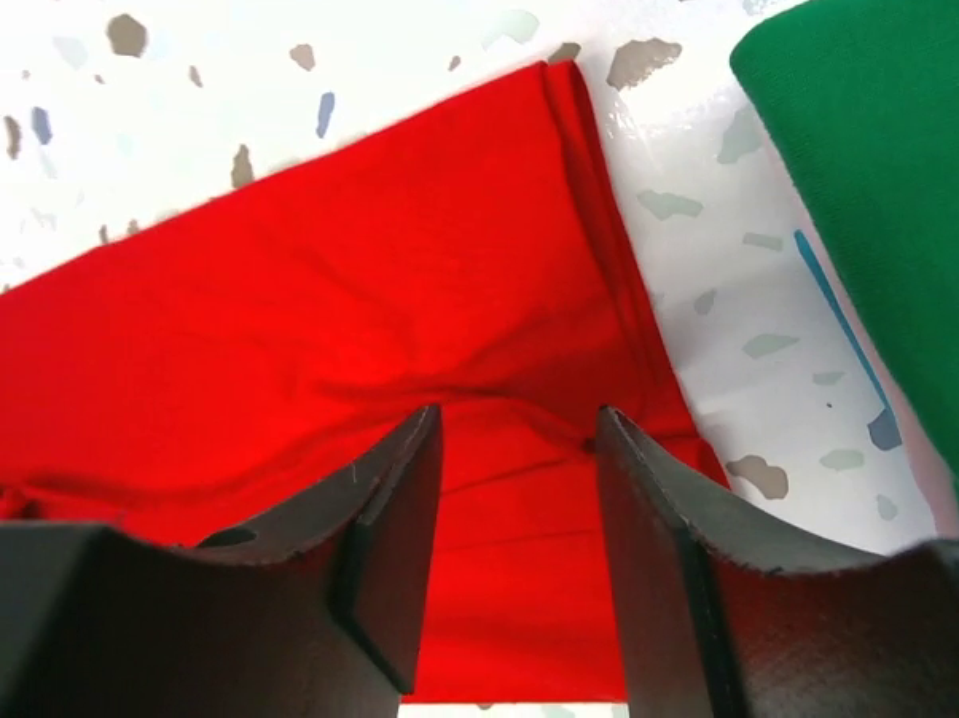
Q: Estimate how much forward motion is left before the fingertips draw even with the red cloth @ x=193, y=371.
(1) 1.8 in
(2) 6.1 in
(3) 3.3 in
(4) 11.1 in
A: (3) 3.3 in
Q: how much left or right till im lined up with the red cloth
(1) left by 5.6 in
(2) right by 5.6 in
A: (1) left by 5.6 in
